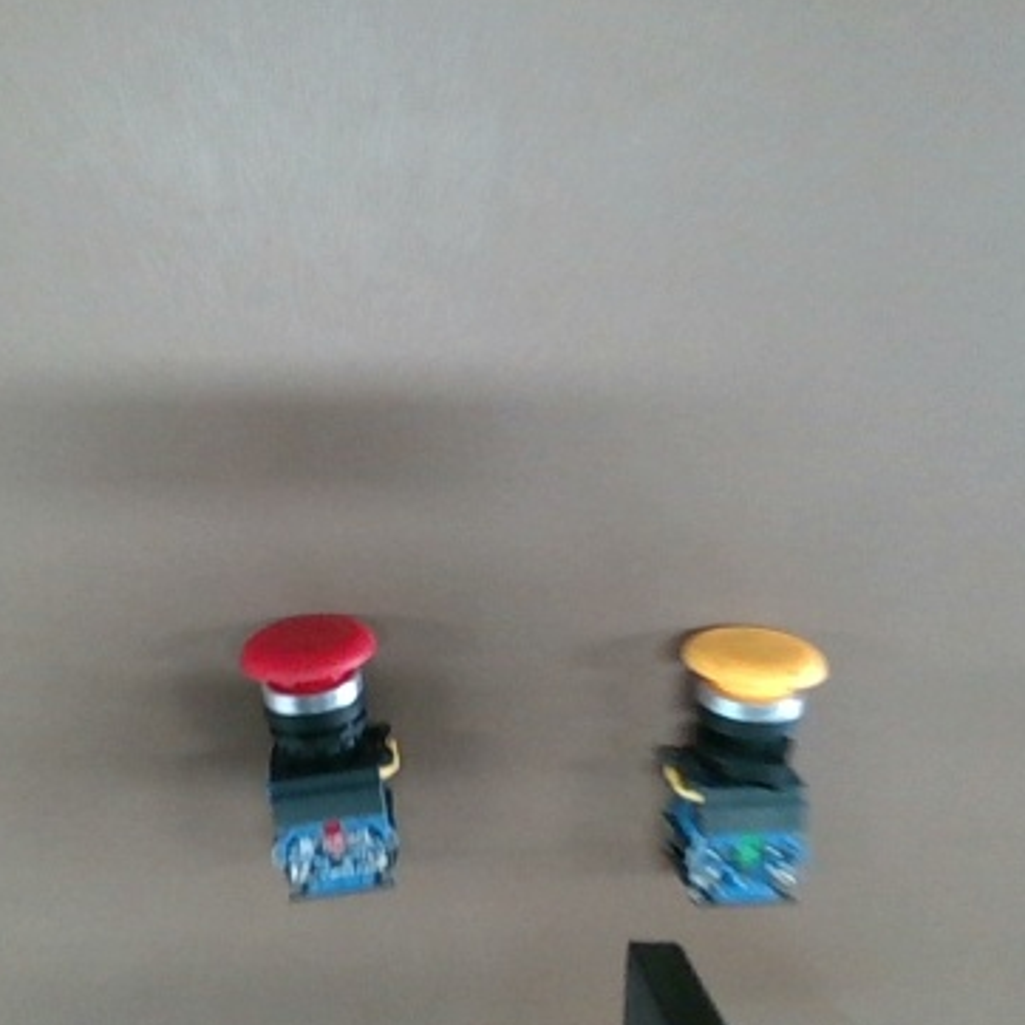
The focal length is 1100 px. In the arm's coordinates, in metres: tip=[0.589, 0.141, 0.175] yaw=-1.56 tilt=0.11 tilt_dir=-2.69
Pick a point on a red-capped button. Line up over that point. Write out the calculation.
Red-capped button: at (307, 652)
Going straight down, the gripper lands at: (316, 680)
Error right in the picture ≈ -0.002 m
Error up in the picture ≈ 0.004 m
Picture right, in the arm's axes = (cos(yaw), sin(yaw)) = (cos(-1.56), sin(-1.56)) = (0.011, -1.000)
Picture up, in the arm's axes = (-sin(yaw), cos(yaw)) = (1.000, 0.011)
Move = error right × picture right + error up × picture up = -0.002 × (0.011, -1.000) + 0.004 × (1.000, 0.011) = (0.004, 0.002) m
New position = tip + move = (0.589, 0.141) + (0.004, 0.002) = (0.593, 0.143) m
Distance to move = √(0.004² + 0.002²) = 0.004 m
Lined up already (within 0.02 m)? 0.004 < 0.02, so yes
